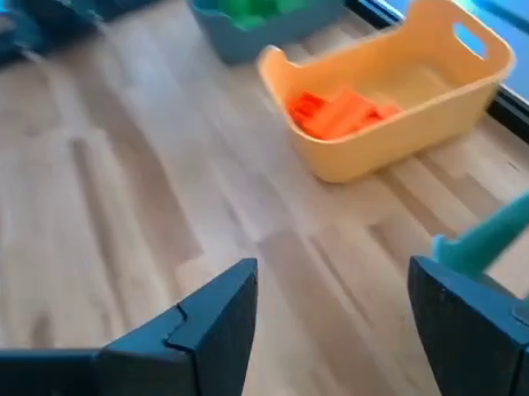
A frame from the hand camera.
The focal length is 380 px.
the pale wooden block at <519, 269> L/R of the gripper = right
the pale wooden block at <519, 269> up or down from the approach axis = down
